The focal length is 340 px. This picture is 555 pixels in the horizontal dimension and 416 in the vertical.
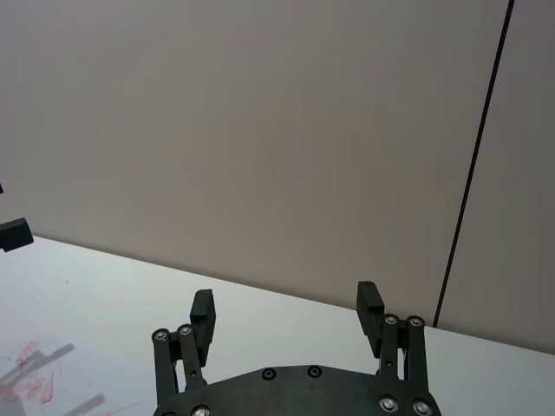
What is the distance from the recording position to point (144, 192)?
0.510 m

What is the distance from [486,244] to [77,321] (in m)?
0.483

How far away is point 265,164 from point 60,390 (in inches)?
12.64

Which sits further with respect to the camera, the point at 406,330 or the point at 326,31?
the point at 326,31

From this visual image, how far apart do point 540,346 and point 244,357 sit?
0.324 m

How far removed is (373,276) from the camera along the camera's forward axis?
0.416m

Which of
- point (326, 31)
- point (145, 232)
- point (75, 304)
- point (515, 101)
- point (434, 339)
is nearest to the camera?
point (515, 101)

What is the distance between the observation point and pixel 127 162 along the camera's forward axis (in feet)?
1.644

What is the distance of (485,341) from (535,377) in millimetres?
53

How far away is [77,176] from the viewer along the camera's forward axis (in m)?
0.549

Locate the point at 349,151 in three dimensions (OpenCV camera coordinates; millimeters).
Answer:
(77, -63, 376)

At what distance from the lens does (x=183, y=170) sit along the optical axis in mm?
469

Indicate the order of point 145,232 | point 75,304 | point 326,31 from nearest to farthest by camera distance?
point 326,31 → point 75,304 → point 145,232

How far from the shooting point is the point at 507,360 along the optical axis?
365mm

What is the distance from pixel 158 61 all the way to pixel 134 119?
0.090 meters

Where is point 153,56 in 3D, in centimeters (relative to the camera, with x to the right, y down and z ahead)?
(-15.7, -19.0, 42.5)

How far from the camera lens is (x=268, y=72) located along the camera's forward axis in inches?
14.92

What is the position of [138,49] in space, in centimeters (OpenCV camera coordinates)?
(-17.8, -20.1, 42.9)

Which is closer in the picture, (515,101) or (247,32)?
(515,101)

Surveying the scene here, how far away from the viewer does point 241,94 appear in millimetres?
399

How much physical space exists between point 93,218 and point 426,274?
0.518 metres

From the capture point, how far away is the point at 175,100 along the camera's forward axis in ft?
1.426

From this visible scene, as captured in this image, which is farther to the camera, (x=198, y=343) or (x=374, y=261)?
(x=374, y=261)
